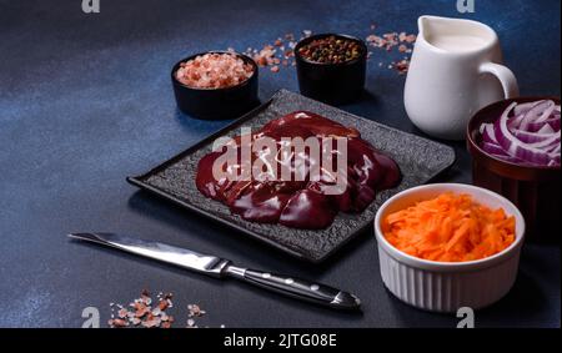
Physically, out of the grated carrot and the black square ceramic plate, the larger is the black square ceramic plate.
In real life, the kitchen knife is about 219 mm long.
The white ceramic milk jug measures 100 mm across.
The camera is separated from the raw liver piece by 1119 mm.
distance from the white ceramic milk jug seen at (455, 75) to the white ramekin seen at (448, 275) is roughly 240 mm
